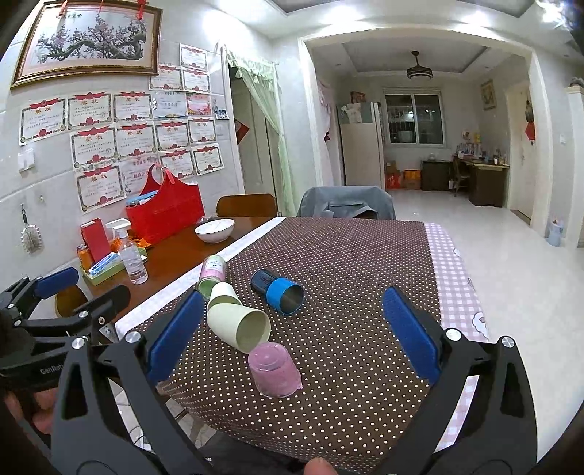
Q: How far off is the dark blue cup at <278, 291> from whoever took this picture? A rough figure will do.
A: about 418 mm
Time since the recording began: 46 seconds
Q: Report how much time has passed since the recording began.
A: 46 seconds
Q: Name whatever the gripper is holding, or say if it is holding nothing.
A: nothing
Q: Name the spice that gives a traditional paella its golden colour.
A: saffron
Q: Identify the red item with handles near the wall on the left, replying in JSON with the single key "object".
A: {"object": "bag"}
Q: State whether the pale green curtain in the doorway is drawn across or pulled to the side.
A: pulled to the side
